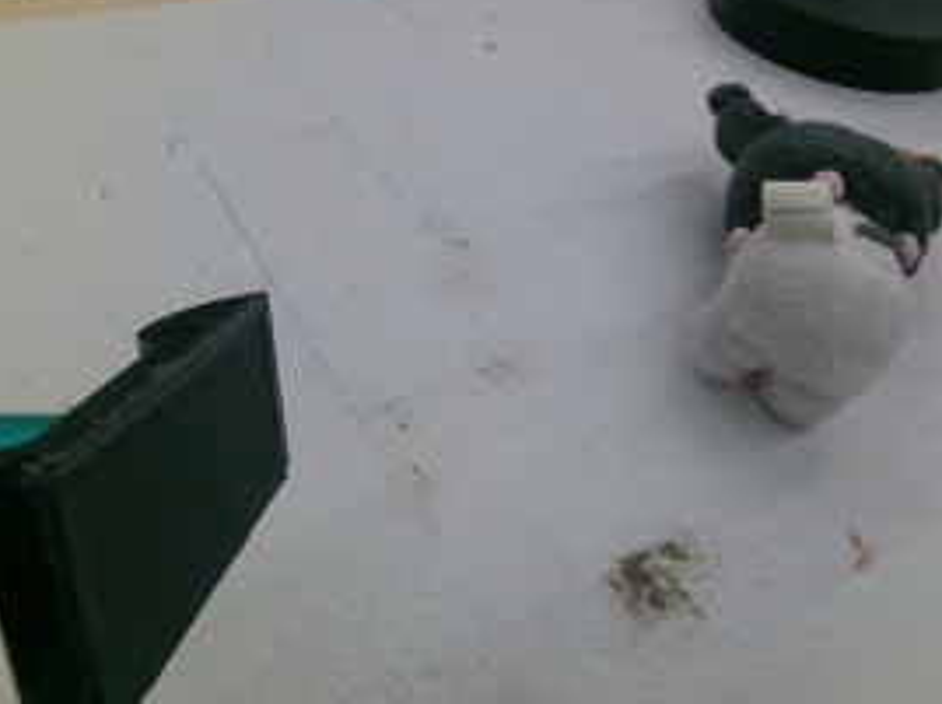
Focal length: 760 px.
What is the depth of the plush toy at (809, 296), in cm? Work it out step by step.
Physical size ~ 5.6 cm
Endpoints: (756, 391), (857, 215)
Size in the image = sqrt((857 - 756)**2 + (391 - 215)**2) = 203 px
Distance from the camera = focal length * physical size / size in the image = 760 * 5.6 / 203 = 21.0 cm
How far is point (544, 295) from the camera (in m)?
0.246
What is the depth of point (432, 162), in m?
0.290
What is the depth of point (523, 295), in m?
0.245
